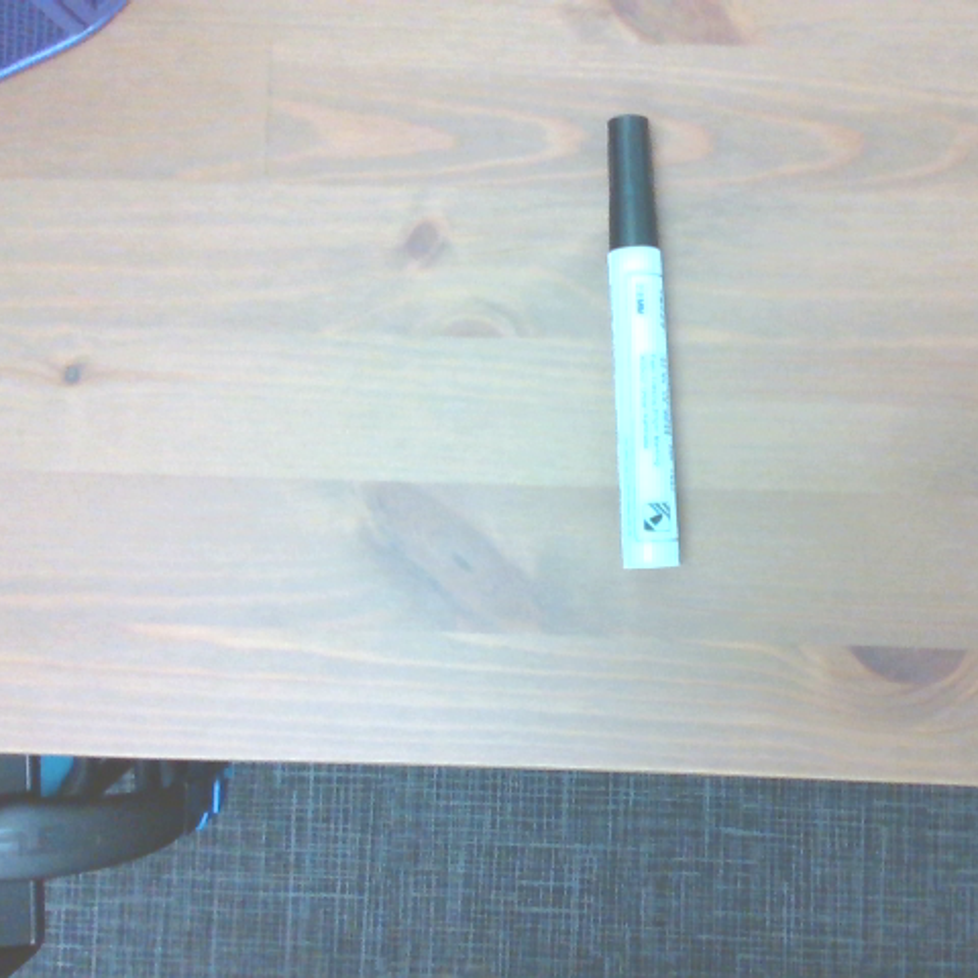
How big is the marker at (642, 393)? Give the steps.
Real size ~ 13.6 cm
Endpoints: (629, 116), (651, 568)
Apparent size = sqrt((651 - 629)**2 + (568 - 116)**2) = 453 px
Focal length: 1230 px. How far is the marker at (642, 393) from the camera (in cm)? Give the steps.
Distance from the camera = focal length * real size / apparent size = 1230 * 13.6 / 453 = 36.9 cm
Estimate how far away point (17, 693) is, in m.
0.377
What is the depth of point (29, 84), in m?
0.384
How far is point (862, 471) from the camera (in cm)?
37.4
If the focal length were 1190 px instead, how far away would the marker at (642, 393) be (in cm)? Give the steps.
Distance from the camera = focal length * real size / apparent size = 1190 * 13.6 / 453 = 35.7 cm
